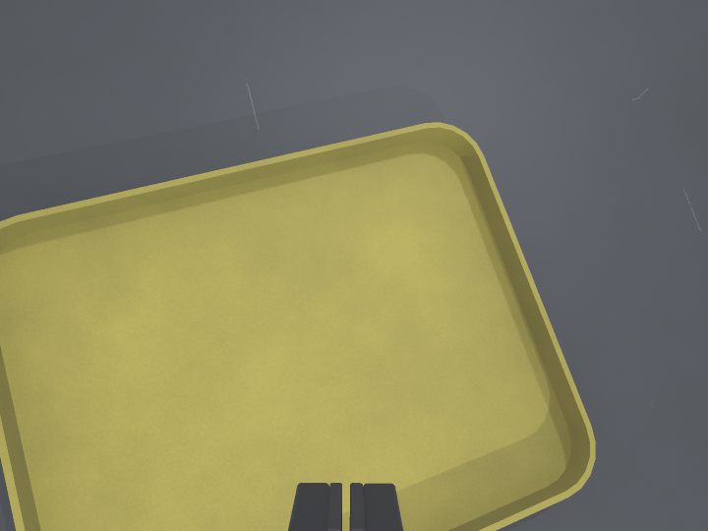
1. How far is the surface at (210, 235) from where the picture was taken? Give it in cm. Just the number.
21.9
2. What is the depth value of the tray at (284, 347)? Give it in cm. Just the number.
21.5
3. What's the difference between how far the surface at (585, 106) is and how far the surface at (606, 405) is from the camera? Give it in cm. Just the number.
3.6
4. Between the tray at (284, 347) and the surface at (606, 405), how far is it? Give it in cm. Just the number.
14.0
